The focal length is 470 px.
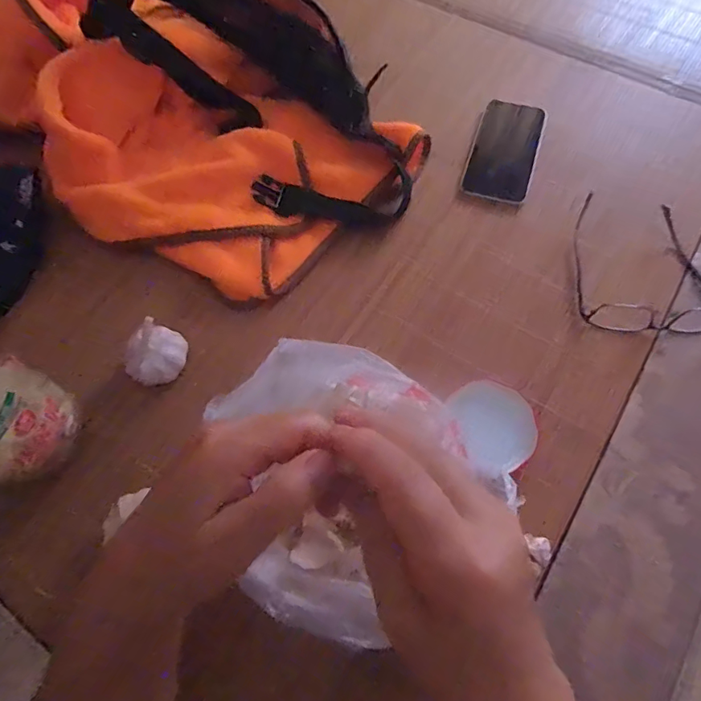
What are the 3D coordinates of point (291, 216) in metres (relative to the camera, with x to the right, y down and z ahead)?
(-0.062, -0.140, 0.491)

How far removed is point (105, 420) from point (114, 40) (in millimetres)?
374

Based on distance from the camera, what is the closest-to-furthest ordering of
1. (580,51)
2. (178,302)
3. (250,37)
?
(178,302)
(250,37)
(580,51)

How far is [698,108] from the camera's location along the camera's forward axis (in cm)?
56.0

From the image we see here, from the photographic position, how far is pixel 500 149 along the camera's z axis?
53.4 centimetres

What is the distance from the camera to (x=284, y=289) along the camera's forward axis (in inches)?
18.34

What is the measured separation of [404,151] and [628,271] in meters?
0.262

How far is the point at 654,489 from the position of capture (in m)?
0.389

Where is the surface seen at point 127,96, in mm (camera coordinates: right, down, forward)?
(-235, -267, 493)

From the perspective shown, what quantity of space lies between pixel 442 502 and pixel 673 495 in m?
0.317

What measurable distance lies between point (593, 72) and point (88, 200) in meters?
0.614

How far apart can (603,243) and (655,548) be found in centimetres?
28.7

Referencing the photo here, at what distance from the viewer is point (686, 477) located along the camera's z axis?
39.0 cm

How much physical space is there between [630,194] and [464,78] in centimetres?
25.2

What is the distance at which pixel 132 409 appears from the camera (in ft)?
1.394

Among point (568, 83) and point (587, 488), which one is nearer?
point (587, 488)

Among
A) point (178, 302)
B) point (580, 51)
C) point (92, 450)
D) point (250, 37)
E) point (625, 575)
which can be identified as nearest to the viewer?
point (625, 575)

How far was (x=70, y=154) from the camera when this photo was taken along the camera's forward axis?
1.569ft

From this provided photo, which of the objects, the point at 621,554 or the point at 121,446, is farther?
the point at 121,446

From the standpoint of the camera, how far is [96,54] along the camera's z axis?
1.516 feet

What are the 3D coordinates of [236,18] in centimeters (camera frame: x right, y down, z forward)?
(-12.9, -37.8, 53.3)

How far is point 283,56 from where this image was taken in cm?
54.0

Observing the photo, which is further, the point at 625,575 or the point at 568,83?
the point at 568,83
